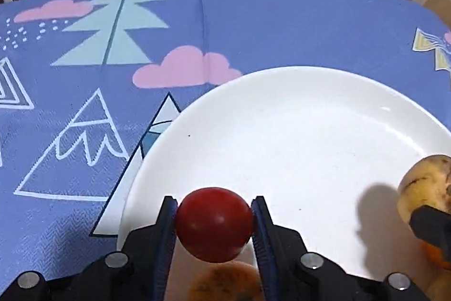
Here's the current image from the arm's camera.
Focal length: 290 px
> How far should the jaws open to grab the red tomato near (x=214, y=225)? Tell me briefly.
Just about 29 mm.
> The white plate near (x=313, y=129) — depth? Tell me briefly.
Approximately 195 mm.
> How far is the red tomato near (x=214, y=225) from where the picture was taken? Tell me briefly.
Its depth is about 102 mm.
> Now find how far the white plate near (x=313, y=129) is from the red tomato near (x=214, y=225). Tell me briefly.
They're about 121 mm apart.
